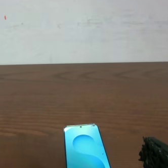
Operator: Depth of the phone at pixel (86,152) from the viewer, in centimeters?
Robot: It's about 27.5 centimeters away.
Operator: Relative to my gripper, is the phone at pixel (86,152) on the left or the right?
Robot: Looks like right.
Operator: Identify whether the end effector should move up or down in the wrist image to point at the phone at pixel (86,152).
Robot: Down.
